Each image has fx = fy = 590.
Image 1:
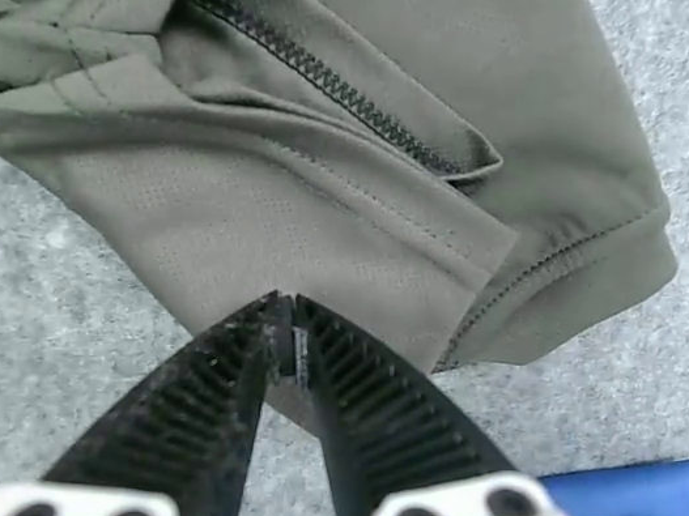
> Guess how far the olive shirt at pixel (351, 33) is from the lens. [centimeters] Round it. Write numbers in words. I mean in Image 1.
Fourteen centimetres
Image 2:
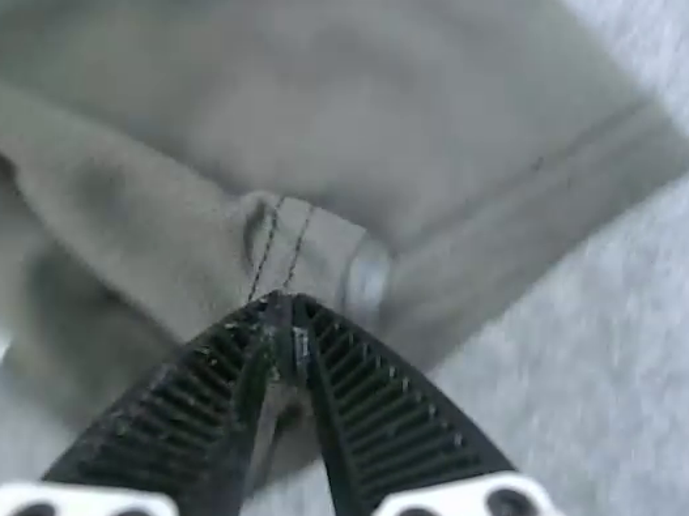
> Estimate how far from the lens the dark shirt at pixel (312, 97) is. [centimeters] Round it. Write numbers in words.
Fifteen centimetres
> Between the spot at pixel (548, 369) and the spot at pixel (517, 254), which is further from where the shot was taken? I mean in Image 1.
The spot at pixel (548, 369)
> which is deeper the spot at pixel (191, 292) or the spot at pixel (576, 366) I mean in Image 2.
The spot at pixel (576, 366)
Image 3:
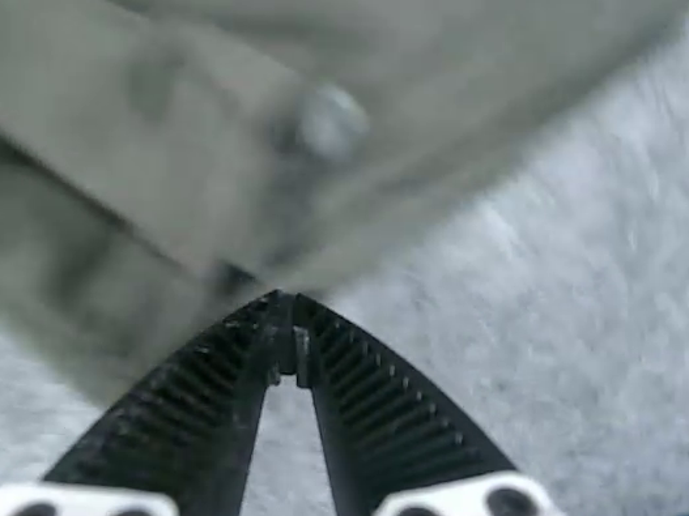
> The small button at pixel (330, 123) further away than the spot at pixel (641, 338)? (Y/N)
N
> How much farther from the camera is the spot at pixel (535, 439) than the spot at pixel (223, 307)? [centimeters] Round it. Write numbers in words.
Three centimetres
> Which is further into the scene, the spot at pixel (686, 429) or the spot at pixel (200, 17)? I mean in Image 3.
The spot at pixel (686, 429)
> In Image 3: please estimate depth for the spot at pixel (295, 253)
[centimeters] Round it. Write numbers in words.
Fifteen centimetres
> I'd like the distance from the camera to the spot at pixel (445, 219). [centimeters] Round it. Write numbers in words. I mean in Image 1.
Sixteen centimetres
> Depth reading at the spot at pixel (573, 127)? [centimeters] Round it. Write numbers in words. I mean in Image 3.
Fifteen centimetres
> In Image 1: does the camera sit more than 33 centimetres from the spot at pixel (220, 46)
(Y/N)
N
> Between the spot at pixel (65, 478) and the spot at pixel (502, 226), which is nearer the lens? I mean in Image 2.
The spot at pixel (65, 478)
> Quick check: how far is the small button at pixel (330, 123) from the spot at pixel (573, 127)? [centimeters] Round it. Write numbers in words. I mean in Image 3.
Six centimetres
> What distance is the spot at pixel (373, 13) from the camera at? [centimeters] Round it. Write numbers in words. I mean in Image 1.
Fourteen centimetres
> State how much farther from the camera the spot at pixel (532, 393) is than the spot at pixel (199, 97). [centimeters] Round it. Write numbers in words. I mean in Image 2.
Four centimetres
